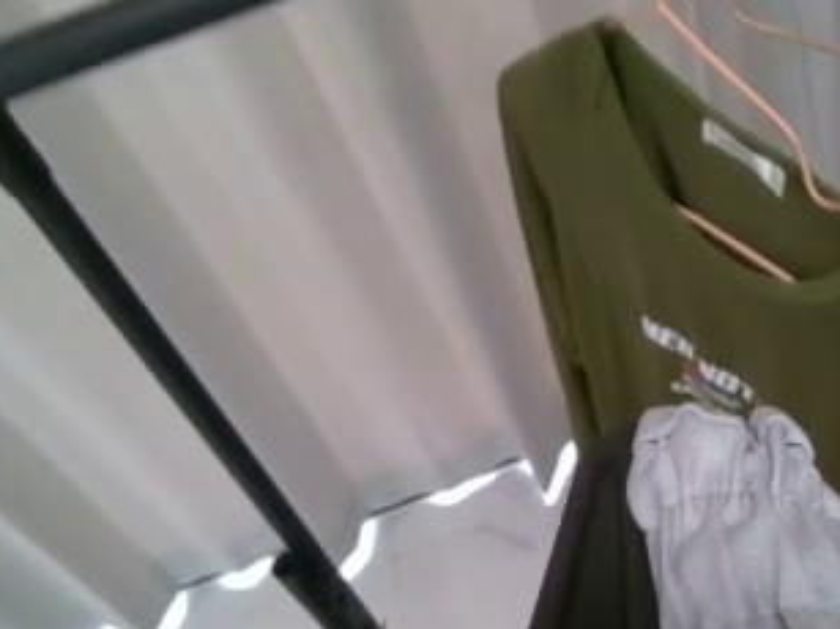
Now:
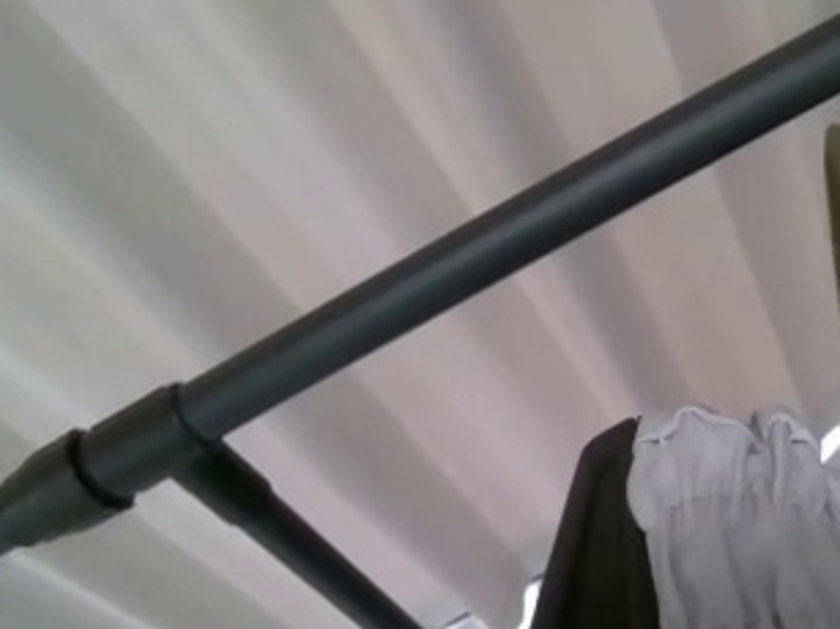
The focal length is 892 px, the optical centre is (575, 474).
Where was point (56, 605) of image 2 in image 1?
out of view
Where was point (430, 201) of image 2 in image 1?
[300, 111]
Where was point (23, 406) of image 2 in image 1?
out of view
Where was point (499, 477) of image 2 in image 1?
[345, 403]
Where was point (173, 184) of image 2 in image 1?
hidden
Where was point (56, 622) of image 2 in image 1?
out of view
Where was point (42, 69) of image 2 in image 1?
out of view
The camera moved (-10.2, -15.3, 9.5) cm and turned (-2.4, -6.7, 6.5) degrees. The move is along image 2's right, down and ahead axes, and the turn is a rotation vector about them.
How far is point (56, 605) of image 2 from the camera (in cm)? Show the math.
In image 1: out of view, so can't triangulate
Estimated depth ≈ 126.6 cm
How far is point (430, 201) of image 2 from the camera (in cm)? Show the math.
In image 1: (300, 111)
Lens distortion: small
With the camera's turn undone = (300, 111) rotated by (2.4, 6.7, -6.5) degrees = (367, 106)
Shift in y = 106 - 201 = -95 px
Pixels from centre = 106 - 474 = -368 px
Depth = (focal length × move down - pixels from centre × move ahead) / shift = (892 × (-15.3) - (-368) × 9.5) / (-95) = (-13647.6 - (-3496)) / (-95) = -10151.6 / (-95) = 106.9 cm
